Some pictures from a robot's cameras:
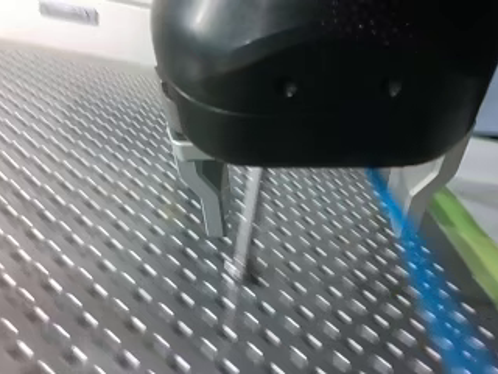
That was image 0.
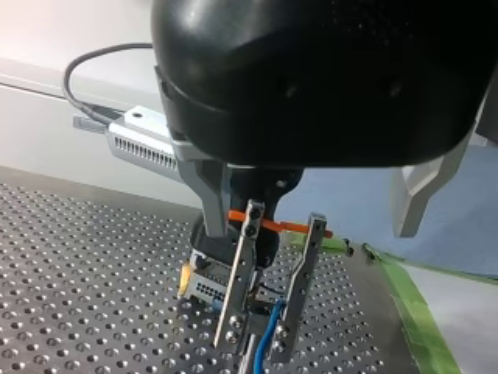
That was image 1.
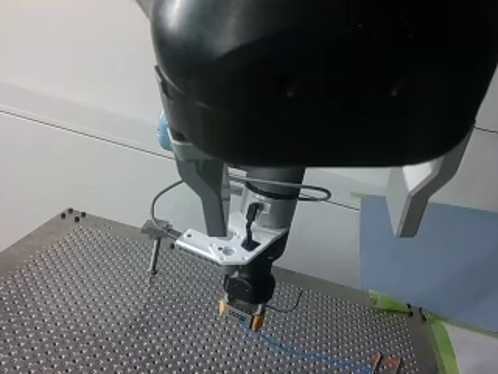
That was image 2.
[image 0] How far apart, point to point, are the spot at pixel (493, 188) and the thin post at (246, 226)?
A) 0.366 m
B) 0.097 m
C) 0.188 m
A
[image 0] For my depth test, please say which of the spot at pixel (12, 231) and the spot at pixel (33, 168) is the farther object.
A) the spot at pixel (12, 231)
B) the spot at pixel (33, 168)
B
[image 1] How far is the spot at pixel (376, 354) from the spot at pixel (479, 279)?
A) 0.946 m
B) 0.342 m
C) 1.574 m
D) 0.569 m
B
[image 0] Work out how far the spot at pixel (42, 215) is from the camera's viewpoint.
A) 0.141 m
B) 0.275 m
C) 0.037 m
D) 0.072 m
B
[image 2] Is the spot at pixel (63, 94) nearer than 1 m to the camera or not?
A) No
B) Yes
A
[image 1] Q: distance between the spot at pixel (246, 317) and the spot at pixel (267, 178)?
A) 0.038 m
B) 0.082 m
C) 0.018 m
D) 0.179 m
D
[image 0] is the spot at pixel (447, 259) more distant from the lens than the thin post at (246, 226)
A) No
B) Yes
B
